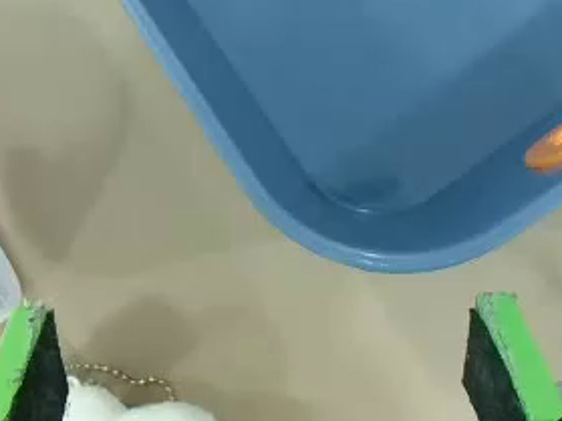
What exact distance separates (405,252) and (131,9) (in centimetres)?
7.9

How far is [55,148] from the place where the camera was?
0.844ft

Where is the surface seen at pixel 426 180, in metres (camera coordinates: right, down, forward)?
(0.047, -0.009, 0.236)

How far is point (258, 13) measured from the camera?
24.3 centimetres

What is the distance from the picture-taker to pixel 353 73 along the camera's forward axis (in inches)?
9.46

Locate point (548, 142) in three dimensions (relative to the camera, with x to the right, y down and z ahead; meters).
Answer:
(0.068, -0.016, 0.176)

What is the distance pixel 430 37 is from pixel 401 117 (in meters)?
0.029

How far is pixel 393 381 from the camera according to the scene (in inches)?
9.73

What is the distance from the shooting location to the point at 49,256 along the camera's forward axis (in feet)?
0.845

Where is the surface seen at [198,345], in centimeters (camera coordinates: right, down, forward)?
(-2.9, 4.8, 25.3)

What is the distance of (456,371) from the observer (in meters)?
0.245

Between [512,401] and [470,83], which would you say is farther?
[470,83]

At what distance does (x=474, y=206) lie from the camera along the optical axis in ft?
0.586

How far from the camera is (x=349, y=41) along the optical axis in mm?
241

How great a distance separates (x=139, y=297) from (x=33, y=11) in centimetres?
11.4

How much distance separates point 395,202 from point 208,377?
8.9 centimetres

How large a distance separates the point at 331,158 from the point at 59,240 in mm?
103

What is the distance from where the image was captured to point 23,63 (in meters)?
0.258

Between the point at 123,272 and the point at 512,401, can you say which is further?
the point at 123,272

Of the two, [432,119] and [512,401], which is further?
[432,119]
